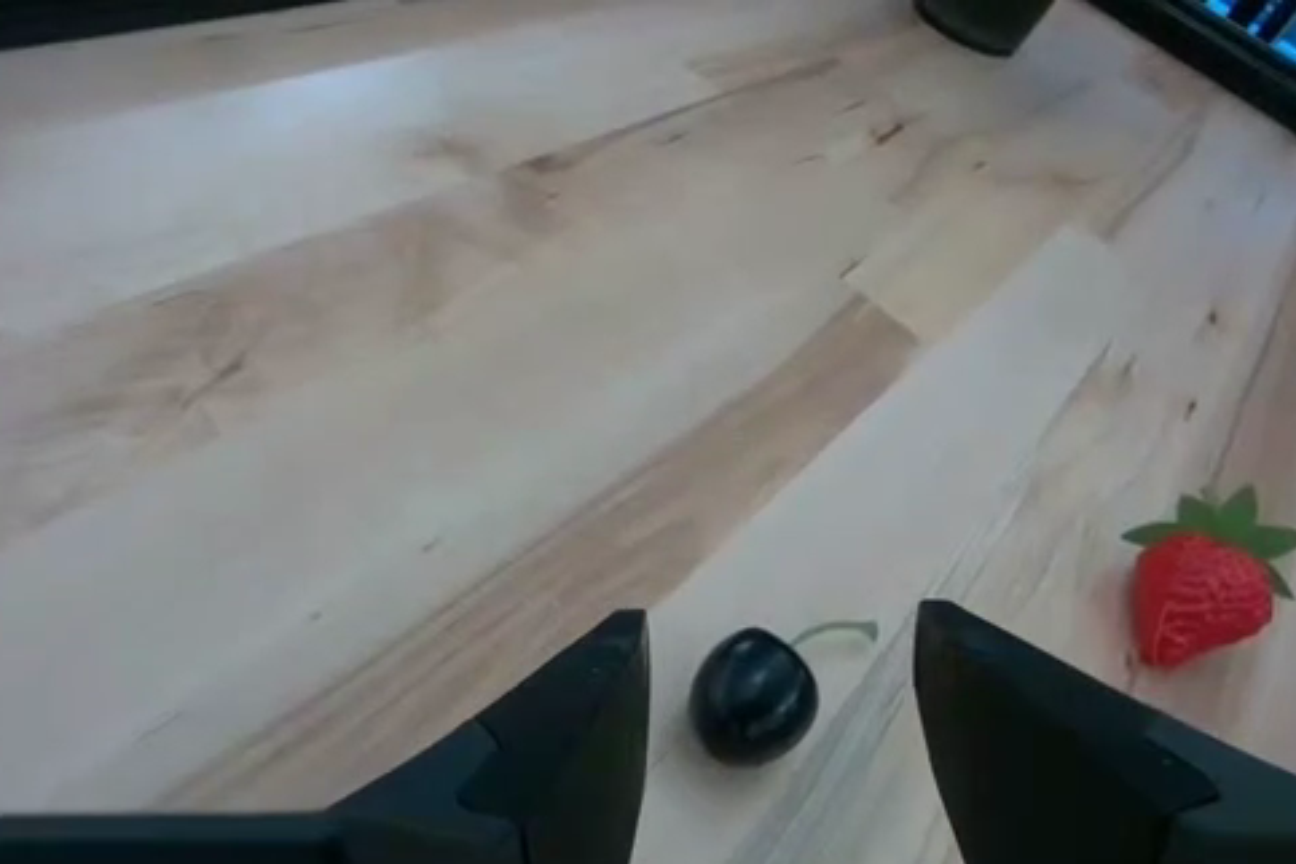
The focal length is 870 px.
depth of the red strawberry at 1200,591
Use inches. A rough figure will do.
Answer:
~9 inches
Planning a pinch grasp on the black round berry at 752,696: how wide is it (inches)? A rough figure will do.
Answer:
~1 inch
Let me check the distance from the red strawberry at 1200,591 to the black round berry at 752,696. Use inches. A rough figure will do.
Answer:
~5 inches
